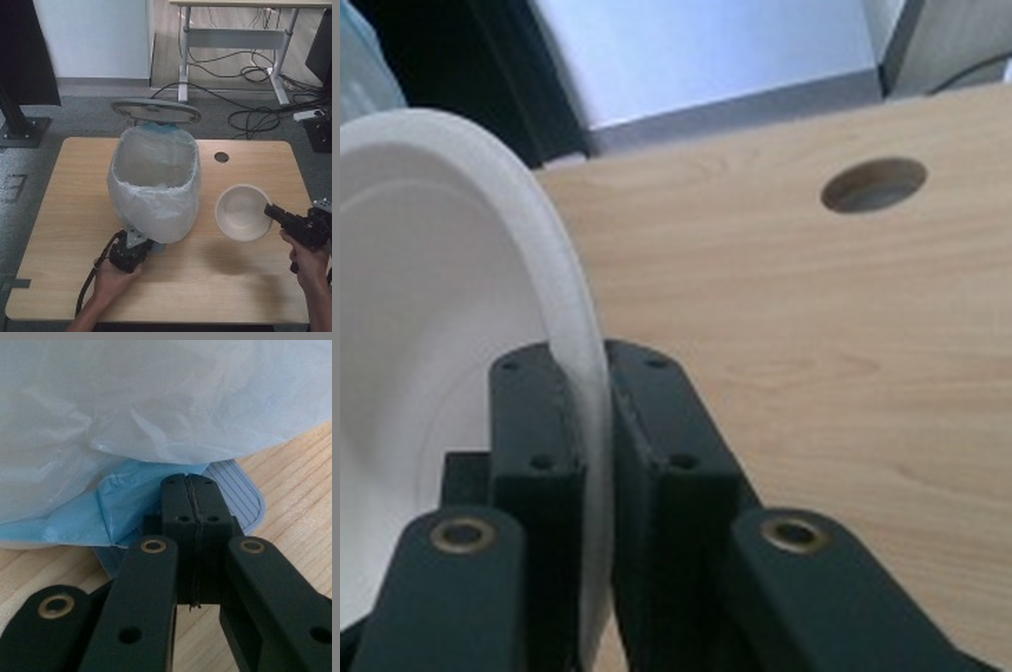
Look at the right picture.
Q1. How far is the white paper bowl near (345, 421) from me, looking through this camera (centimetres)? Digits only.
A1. 18.7

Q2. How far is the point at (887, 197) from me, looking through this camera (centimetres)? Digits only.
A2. 42.8

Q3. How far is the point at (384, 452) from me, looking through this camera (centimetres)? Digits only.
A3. 18.6

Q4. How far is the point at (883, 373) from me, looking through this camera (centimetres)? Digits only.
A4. 32.5

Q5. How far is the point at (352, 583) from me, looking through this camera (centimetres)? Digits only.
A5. 17.7

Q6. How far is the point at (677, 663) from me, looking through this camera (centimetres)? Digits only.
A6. 8.2

